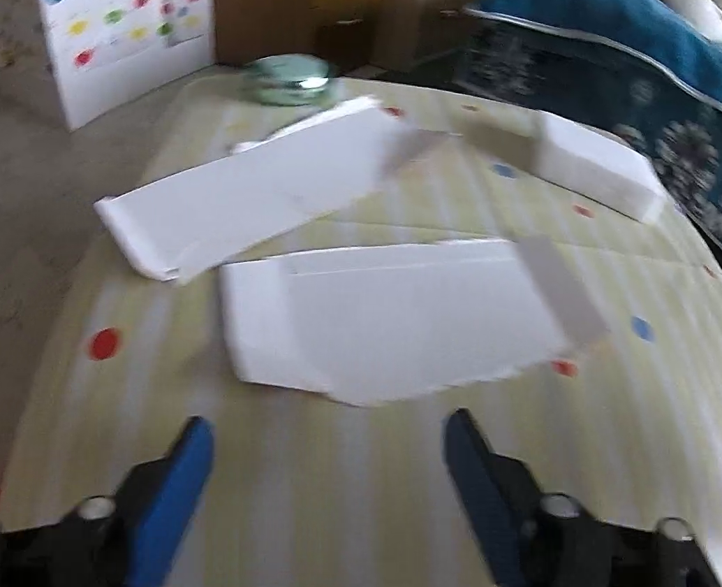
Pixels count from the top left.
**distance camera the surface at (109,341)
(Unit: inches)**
About 5.9in

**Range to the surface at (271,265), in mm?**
About 187mm

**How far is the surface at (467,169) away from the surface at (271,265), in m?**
About 0.152m

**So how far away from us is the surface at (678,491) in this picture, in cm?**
About 13.7cm

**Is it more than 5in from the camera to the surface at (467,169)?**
Yes

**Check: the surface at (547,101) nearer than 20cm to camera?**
No

